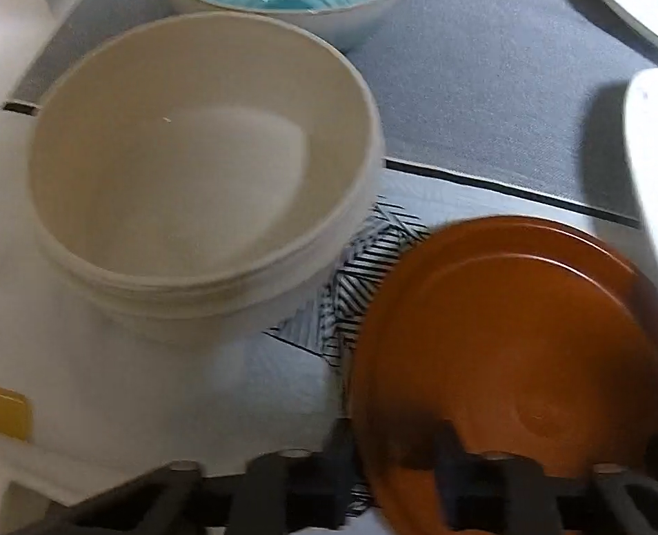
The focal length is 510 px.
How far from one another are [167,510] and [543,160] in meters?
0.223

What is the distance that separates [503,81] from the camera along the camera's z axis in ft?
0.825

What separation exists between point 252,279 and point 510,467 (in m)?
0.081

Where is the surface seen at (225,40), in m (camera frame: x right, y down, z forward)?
(-0.042, -0.087, 0.181)

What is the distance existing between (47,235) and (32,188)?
19mm

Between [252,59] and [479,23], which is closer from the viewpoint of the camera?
[252,59]

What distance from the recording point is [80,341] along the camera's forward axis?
0.569 ft

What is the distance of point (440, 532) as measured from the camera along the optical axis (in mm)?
140

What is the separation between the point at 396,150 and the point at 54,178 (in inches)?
5.66

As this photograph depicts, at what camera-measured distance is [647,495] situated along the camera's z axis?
0.072 metres

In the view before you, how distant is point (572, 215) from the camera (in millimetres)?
218

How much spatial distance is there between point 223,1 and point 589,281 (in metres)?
0.226

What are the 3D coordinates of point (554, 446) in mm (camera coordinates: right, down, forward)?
(80, 64, 163)

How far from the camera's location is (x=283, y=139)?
20.3 centimetres

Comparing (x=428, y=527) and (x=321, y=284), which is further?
(x=321, y=284)

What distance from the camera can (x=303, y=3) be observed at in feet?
0.832

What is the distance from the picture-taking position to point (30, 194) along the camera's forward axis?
0.136m

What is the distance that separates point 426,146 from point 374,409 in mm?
125

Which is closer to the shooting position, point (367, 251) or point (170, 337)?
point (170, 337)

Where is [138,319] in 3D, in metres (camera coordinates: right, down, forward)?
(-0.056, 0.014, 0.142)

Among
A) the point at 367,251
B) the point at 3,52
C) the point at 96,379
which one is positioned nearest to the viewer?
the point at 96,379

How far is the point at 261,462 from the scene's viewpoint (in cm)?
9.7

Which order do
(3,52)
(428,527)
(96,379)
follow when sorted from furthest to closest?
(3,52) → (96,379) → (428,527)
